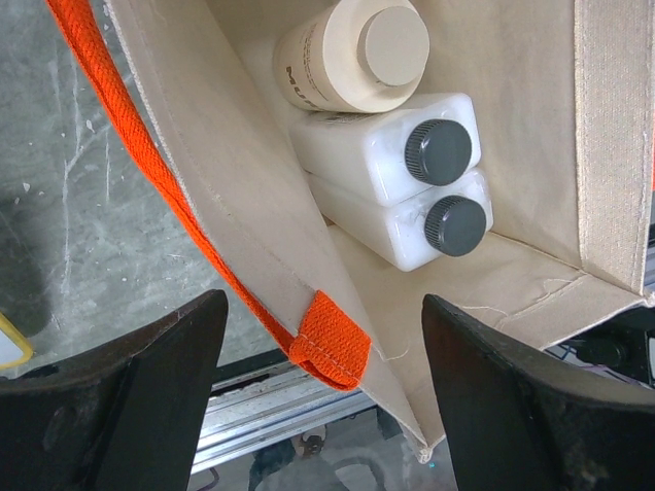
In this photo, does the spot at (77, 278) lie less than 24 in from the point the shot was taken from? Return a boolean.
True
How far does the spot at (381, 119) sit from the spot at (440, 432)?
My estimate is 6.6 in.
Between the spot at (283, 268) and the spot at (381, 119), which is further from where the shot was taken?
The spot at (381, 119) is further.
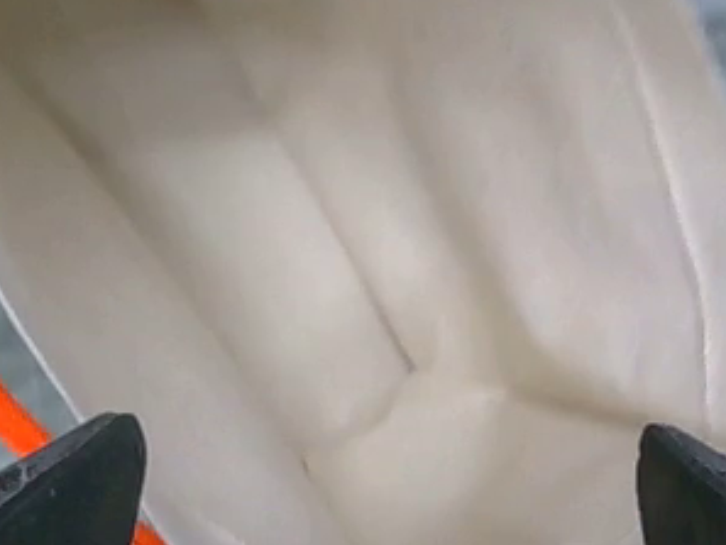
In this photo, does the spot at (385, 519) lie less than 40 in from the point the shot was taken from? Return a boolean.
True
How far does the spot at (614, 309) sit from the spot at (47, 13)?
My estimate is 11.0 in.
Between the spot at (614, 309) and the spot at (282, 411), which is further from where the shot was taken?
The spot at (282, 411) is further.
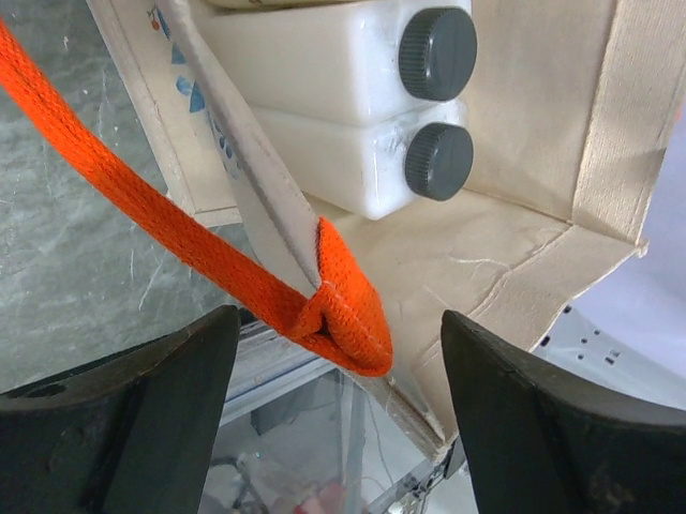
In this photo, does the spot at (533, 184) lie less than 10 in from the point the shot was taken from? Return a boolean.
True
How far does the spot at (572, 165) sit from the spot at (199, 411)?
My estimate is 7.7 in.
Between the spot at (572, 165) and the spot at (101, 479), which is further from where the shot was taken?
The spot at (572, 165) is further.
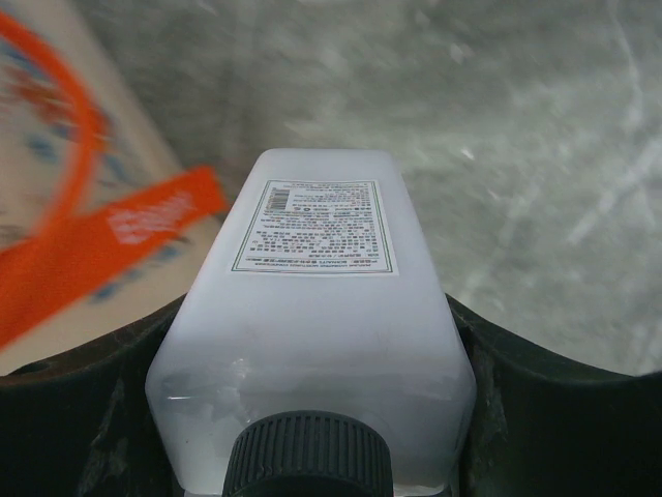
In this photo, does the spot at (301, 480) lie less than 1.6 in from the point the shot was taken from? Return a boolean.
False
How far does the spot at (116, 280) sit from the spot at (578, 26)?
My estimate is 12.9 in.
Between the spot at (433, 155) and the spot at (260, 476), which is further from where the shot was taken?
The spot at (433, 155) is further.
